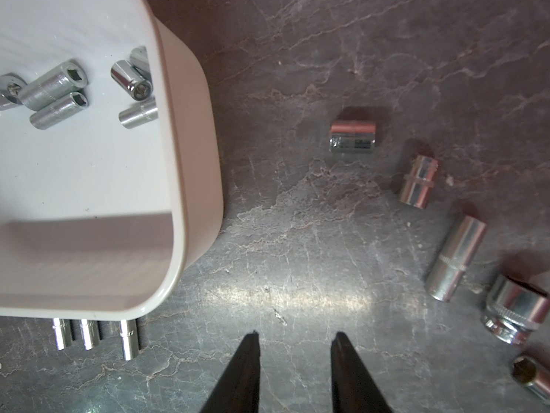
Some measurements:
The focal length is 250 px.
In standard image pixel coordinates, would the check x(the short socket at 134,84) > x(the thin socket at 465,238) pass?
no
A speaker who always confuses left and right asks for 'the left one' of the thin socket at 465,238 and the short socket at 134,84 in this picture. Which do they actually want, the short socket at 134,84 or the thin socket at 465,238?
the thin socket
